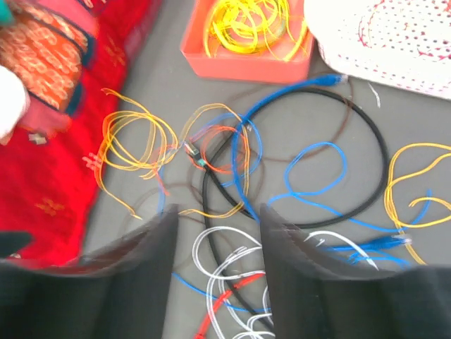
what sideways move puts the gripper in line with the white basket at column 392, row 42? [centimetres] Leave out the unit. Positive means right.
24.1
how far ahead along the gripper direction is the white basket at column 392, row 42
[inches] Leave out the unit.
12.1
